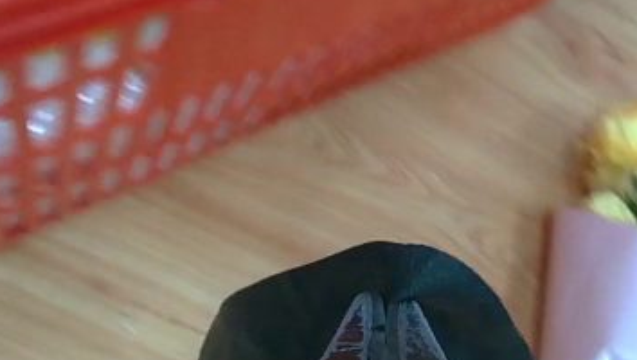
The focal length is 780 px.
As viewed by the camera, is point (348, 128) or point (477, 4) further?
point (348, 128)

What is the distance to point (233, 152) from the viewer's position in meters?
0.418

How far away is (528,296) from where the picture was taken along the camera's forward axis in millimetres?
439

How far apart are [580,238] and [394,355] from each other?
1.067ft

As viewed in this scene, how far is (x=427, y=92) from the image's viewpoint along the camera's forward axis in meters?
0.476

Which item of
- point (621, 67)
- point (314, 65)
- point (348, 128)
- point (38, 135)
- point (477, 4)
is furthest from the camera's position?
point (621, 67)

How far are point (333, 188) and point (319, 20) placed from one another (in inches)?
6.09

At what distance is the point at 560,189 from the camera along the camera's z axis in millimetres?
479

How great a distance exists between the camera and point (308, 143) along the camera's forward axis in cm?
43.5

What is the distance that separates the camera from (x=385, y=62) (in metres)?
0.428

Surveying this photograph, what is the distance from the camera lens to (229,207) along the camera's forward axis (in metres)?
0.404

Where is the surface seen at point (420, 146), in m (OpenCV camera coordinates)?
(0.061, -0.019, 0.458)

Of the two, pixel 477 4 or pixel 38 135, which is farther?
pixel 477 4

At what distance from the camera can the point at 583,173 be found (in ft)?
1.570

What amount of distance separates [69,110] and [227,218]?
166mm

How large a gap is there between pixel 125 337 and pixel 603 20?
40.1cm

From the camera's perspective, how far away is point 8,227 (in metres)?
0.333

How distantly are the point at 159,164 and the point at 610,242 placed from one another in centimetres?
22.9

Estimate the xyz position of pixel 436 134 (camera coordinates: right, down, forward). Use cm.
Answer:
(7.2, -2.7, 46.6)

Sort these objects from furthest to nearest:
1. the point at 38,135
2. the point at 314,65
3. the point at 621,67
the point at 621,67
the point at 314,65
the point at 38,135

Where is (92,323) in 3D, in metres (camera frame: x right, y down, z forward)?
(-0.102, 0.065, 0.361)

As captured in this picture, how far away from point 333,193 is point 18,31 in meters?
0.285

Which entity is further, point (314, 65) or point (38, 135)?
point (314, 65)
